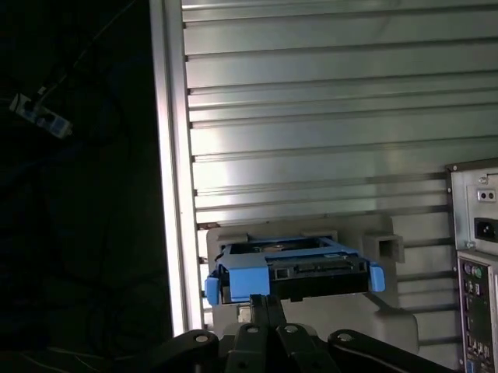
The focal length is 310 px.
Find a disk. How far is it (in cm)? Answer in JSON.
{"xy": [311, 272], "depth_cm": 20.9}
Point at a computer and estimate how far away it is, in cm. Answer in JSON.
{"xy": [475, 224], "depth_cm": 34.0}
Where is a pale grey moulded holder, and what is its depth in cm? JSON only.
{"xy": [382, 249], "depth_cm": 34.9}
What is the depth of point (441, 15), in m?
0.371
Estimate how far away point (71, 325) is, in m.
1.191
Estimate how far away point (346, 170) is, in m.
0.368
